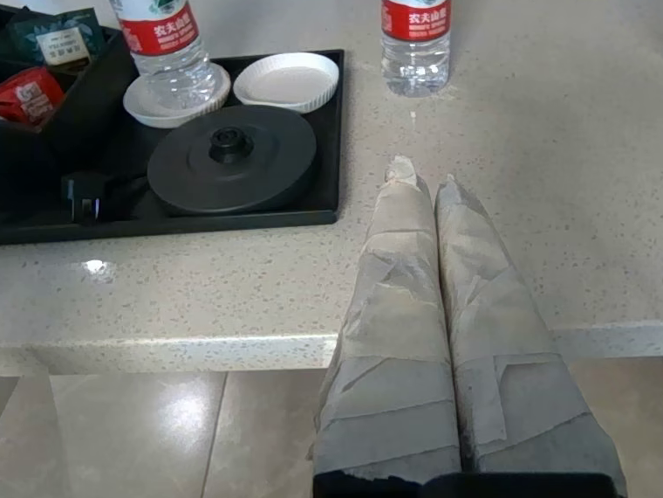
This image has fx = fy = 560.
So is pixel (342, 128) further from the camera than 81 centimetres, would you say?
=> nope
Give me the depth of pixel (130, 136). Roughly is fine. Don't use digits.
=> fifty centimetres
What is the depth value of pixel (279, 459)? Roughly is fine. Don't use digits.
=> one hundred thirteen centimetres
How long would a straight line from pixel (279, 459) to pixel (342, 128) be? Roughly is fine. Don't use digits.
=> eighty-four centimetres
